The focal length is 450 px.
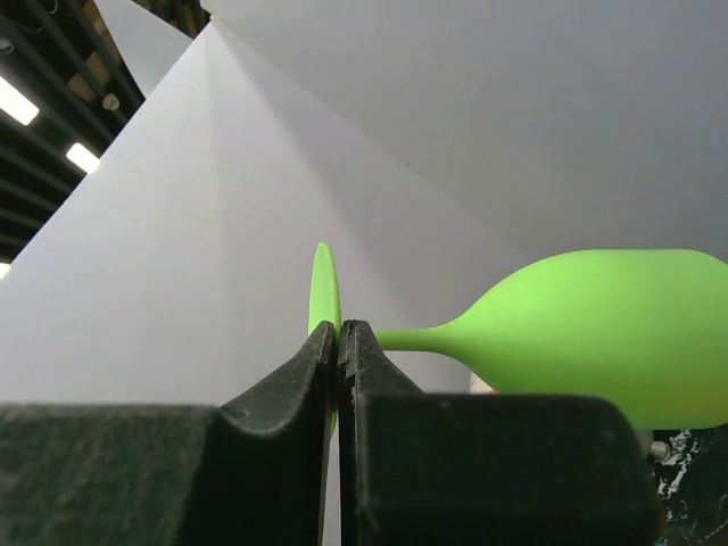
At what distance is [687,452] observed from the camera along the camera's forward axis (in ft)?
1.96

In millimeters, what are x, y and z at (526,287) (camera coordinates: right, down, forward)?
(63, 4, 176)

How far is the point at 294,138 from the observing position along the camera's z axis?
809 millimetres

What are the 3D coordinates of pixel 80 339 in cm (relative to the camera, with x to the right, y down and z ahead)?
(-46.5, 10.2, 72.3)

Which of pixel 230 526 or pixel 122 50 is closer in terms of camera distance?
pixel 230 526

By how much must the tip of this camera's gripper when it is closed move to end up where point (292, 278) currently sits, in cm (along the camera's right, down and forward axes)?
(-12.0, -1.5, 65.0)

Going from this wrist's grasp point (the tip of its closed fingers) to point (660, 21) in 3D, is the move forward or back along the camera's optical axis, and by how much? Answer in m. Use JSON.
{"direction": "forward", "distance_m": 0.231}

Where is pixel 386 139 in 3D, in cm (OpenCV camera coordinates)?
(3.9, -25.1, 81.5)

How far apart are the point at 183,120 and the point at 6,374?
1.647 feet

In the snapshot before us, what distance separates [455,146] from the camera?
2.335 ft

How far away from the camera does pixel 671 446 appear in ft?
2.04

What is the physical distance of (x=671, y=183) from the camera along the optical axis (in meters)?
0.52

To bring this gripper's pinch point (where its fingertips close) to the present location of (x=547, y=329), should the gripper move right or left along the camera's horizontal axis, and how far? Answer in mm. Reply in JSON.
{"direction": "right", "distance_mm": 75}

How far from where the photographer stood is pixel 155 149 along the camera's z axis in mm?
760

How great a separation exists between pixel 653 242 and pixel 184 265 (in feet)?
2.40

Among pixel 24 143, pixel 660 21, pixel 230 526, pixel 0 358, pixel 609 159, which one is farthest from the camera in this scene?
pixel 24 143

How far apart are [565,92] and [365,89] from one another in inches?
12.84

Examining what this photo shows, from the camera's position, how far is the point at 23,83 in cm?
212.3

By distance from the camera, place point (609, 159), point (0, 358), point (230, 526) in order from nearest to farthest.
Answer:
point (230, 526)
point (609, 159)
point (0, 358)

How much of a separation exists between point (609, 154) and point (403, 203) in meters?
0.38

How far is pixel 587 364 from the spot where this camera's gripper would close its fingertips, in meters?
0.09

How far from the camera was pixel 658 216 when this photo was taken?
583mm

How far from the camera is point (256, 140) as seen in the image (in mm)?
795

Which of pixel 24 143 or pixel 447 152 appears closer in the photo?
pixel 447 152

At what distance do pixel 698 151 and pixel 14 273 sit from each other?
0.95m

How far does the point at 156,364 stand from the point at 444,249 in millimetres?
552

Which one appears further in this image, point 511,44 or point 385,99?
point 385,99
